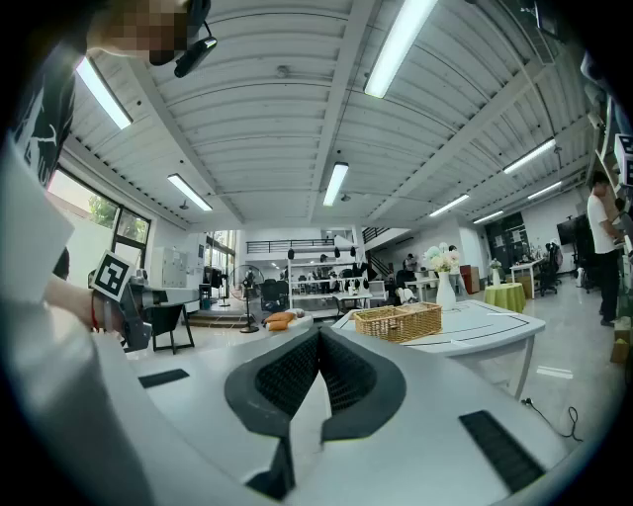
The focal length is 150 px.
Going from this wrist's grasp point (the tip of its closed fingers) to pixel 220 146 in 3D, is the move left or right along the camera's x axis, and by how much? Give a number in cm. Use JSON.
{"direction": "left", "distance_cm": 149.5}

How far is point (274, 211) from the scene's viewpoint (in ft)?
13.114

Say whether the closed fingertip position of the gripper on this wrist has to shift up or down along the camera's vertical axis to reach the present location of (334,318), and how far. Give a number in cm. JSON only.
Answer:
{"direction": "down", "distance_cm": 154.8}

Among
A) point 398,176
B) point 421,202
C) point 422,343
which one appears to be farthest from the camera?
point 421,202

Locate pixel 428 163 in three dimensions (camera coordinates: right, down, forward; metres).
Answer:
(2.037, -1.694, 2.162)

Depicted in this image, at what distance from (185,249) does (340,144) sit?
5.203m

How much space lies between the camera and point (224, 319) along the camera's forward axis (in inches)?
131.40

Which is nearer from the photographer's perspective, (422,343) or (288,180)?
(422,343)

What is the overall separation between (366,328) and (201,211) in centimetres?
472.0

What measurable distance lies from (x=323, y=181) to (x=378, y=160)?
1.130 metres

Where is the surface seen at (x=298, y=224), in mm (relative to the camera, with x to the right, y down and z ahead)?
(-648, -890, 4444)

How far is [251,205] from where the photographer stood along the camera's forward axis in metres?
3.530

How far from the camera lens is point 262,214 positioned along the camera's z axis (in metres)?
4.088

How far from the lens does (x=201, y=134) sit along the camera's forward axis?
1.416m

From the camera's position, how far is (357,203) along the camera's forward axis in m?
3.828

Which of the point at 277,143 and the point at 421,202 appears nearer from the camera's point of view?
the point at 277,143

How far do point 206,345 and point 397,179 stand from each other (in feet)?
16.024

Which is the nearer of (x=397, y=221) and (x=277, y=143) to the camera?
(x=277, y=143)

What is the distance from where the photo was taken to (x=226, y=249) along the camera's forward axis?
18.784 ft

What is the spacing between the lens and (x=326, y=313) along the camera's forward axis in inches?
141.77

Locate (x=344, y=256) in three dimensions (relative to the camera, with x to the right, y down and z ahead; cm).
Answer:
(73.3, 6.9, 430.8)

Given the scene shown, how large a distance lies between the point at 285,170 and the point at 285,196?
2.818ft

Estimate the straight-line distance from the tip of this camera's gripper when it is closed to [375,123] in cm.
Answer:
248.5

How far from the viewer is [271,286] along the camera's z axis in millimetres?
3919

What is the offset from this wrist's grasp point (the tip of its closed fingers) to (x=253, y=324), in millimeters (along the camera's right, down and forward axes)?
(-1685, 1762, 3337)

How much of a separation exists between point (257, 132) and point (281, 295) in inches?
140.29

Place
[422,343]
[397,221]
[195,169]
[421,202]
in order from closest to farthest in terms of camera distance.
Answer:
1. [422,343]
2. [195,169]
3. [421,202]
4. [397,221]
